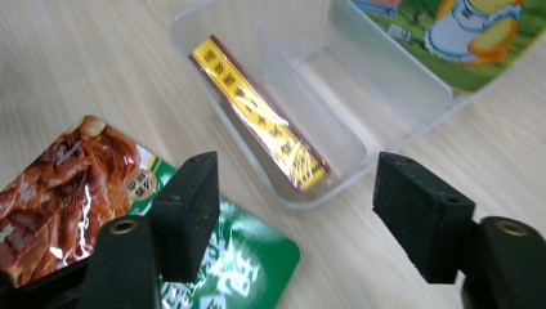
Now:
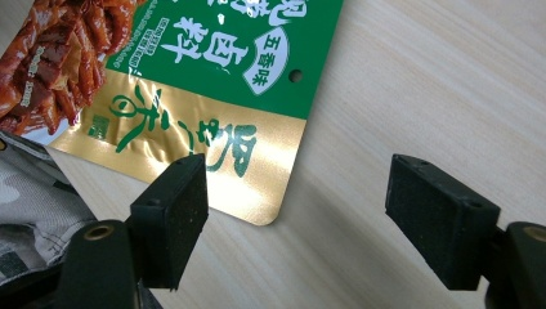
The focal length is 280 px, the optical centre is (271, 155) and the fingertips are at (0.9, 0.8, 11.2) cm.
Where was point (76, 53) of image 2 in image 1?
[40, 250]
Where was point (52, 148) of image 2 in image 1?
out of view
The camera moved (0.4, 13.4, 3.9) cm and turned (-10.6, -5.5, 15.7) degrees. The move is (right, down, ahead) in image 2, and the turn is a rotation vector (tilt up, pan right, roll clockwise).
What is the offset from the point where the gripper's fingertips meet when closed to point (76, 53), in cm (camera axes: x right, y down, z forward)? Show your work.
Match in image 1: (40, 250)
Lens distortion: small
With the camera's turn undone = (40, 250) rotated by (10.6, 5.5, -15.7) degrees = (116, 239)
Parallax in y = 239 - 53 = 186 px
Pixels from centre = 239 - 155 = 84 px
Depth = (focal length * move down - pixels from centre * move ahead) / parallax = (280 * 13.4 - 84 * 3.9) / 186 = (3752 - 327.6) / 186 = 3424.4 / 186 = 18.4 cm
Right of the camera ≈ -13.0 cm
Down from the camera ≈ -6.8 cm
Offset = (right, down, depth) - fingertips = (-13.0, -6.8, 18.4) - (0.9, 0.8, 11.2) = (-13.9, -7.6, 7.2) cm
Would closing now pinch that exact spot? no
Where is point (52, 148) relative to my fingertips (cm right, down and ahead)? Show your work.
Match in image 1: out of view, so can't triangulate
Depth by eye ≈ 18.4 cm
Right of the camera ≈ -14.6 cm
Down from the camera ≈ -0.4 cm
Offset = (right, down, depth) - fingertips = (-14.6, -0.4, 18.4) - (0.9, 0.8, 11.2) = (-15.5, -1.2, 7.2) cm
Would closing now pinch that exact spot? no
